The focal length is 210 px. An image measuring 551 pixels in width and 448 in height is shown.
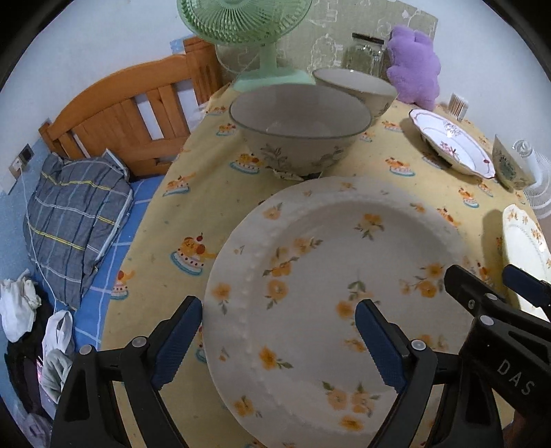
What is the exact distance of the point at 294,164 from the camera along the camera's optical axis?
0.16 metres

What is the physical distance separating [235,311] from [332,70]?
1.171 ft

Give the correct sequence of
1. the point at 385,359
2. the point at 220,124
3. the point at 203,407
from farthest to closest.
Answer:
the point at 220,124 > the point at 203,407 > the point at 385,359

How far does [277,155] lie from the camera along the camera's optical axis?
15.2 centimetres

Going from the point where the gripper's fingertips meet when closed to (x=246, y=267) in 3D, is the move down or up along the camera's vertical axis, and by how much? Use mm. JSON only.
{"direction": "up", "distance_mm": 19}

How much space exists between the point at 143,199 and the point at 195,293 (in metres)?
0.63

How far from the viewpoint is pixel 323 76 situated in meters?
0.24

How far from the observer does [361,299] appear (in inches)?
5.42

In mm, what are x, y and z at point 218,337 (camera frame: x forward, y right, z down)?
(103, -32, 52)

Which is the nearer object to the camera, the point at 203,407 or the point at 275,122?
the point at 203,407

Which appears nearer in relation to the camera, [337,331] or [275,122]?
[337,331]

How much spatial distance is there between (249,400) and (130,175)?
91.6cm

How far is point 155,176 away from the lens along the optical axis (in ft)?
2.39

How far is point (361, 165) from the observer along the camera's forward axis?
21.7 cm

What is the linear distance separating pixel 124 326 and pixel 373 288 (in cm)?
20.1

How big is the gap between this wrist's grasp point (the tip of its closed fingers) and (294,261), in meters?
0.03

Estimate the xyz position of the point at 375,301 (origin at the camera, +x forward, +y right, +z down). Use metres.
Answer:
(0.136, 0.071, 0.044)

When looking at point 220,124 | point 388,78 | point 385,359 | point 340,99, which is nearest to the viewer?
point 385,359

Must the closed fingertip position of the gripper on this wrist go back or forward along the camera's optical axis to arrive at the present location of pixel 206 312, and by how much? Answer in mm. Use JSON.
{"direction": "back", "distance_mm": 21}

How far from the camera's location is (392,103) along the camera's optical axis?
1.082ft

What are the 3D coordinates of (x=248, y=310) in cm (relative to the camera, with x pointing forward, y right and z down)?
(11.4, -1.6, 3.9)

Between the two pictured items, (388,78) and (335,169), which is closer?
(335,169)

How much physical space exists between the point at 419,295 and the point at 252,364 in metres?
0.13

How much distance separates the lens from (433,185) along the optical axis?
0.20 m

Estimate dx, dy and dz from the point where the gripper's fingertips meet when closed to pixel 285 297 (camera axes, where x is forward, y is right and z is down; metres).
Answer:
(0.004, 0.005, 0.002)

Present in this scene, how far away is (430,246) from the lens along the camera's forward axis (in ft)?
0.45

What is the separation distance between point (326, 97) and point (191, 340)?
243mm
